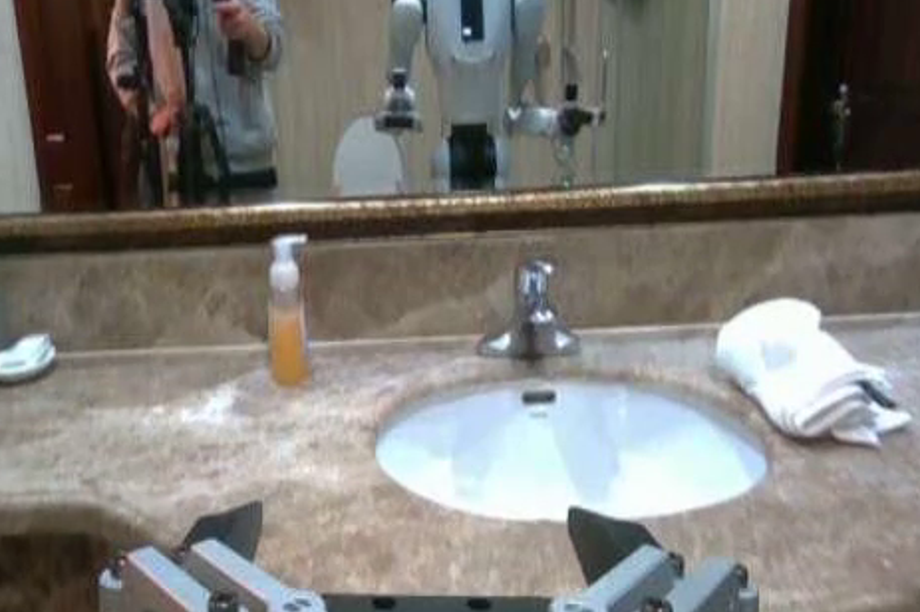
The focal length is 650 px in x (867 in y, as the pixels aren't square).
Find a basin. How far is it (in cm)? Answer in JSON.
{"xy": [569, 448], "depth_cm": 62.1}
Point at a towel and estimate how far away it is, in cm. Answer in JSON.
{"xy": [801, 368], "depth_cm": 61.3}
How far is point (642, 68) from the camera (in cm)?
232.5
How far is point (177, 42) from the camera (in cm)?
152.7
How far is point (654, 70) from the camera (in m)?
2.27
